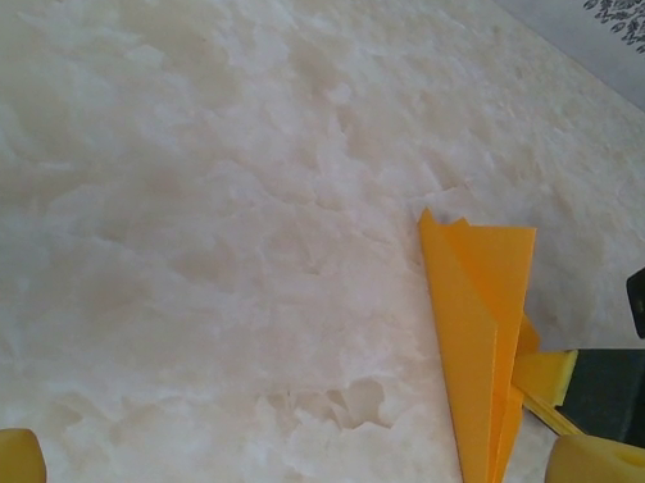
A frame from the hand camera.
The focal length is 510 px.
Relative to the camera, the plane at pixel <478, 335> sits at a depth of 290 mm.
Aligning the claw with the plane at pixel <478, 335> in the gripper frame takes 107 mm right and 87 mm down.
